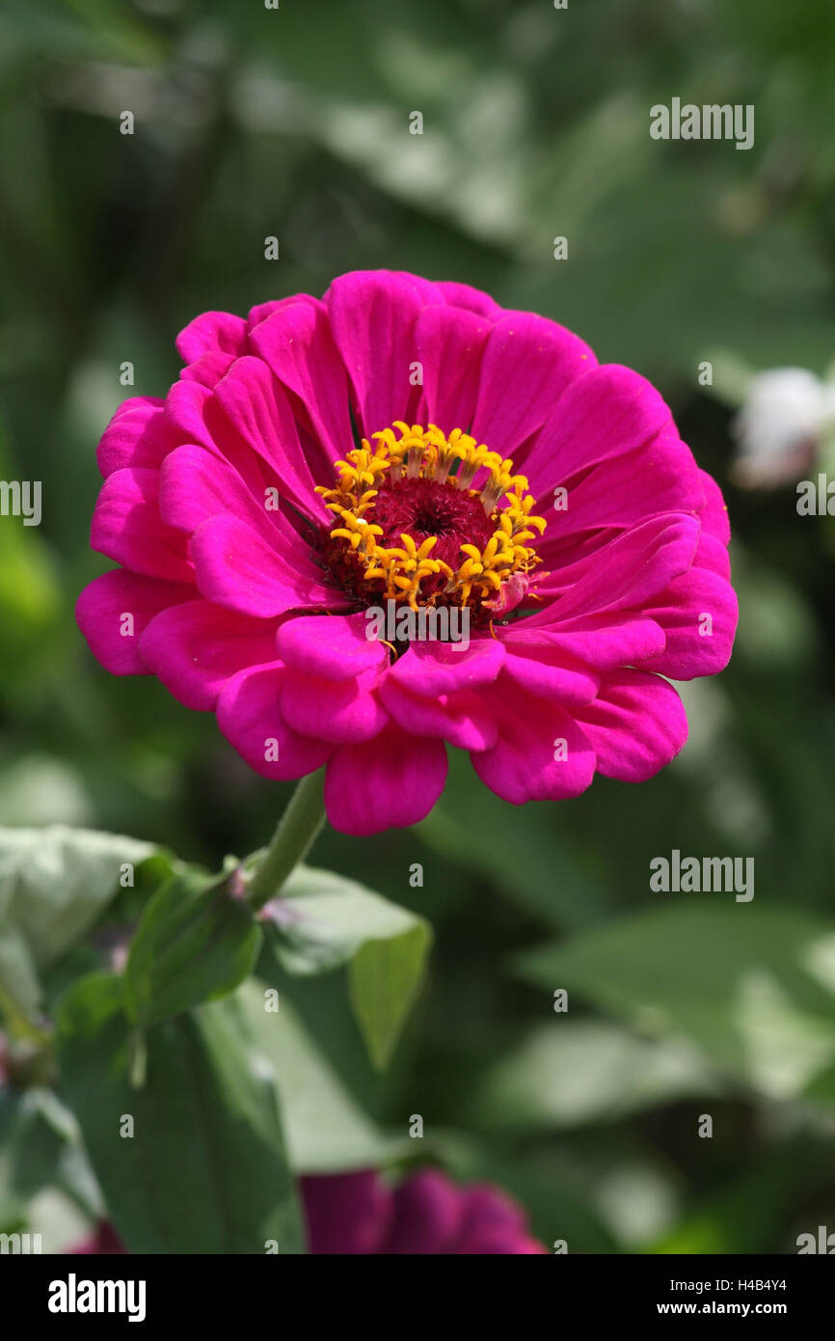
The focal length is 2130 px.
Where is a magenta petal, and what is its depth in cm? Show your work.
Position in the image: (309, 371)
Edges: (282, 306), (343, 454)
Span in pixels = √((343 - 282)² + (454 - 306)²) = 160 px
True span ≈ 1.9 cm
Depth = focal length · true span / span in pixels = 2130 · 1.9 / 160 = 25.3 cm
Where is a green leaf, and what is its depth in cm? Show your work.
Position in the image: (178, 1127)
Edges: (79, 984), (261, 1252)
Span in pixels = √((261 - 79)² + (1252 - 984)²) = 324 px
True span ≈ 3.8 cm
Depth = focal length · true span / span in pixels = 2130 · 3.8 / 324 = 25.0 cm
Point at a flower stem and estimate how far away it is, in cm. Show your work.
Position in the image: (289, 838)
Edges: (255, 907), (323, 769)
Span in pixels = √((323 - 255)² + (907 - 769)²) = 154 px
True span ≈ 1.7 cm
Depth = focal length · true span / span in pixels = 2130 · 1.7 / 154 = 23.5 cm
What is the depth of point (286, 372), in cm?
24.4
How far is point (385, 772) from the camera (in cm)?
21.7
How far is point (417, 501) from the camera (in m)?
0.26
